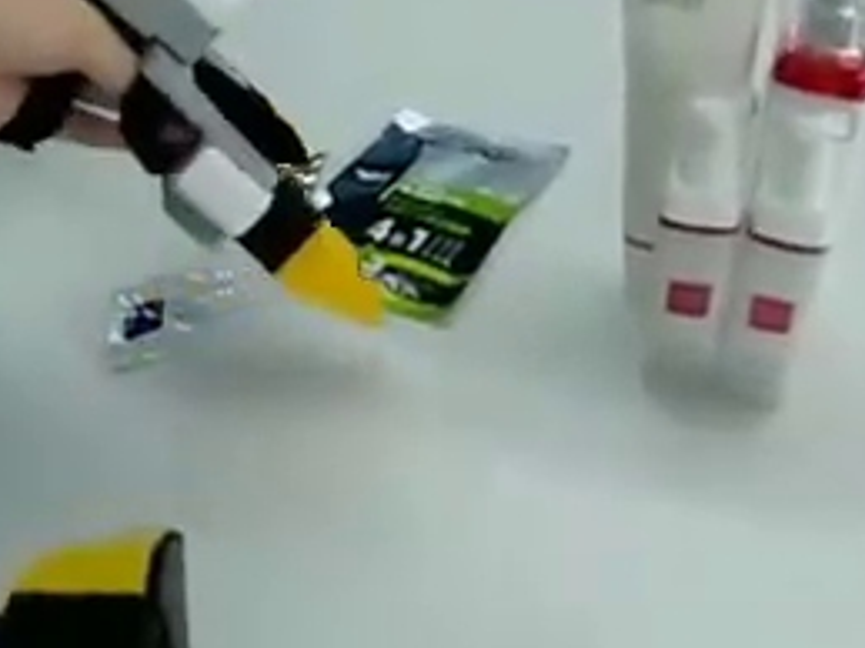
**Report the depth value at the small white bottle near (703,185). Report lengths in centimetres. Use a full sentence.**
The camera sees the small white bottle near (703,185) at a depth of 21.3 centimetres.

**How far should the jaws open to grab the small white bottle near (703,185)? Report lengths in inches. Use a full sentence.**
A grasp on the small white bottle near (703,185) requires a jaw opening of about 1.1 inches.

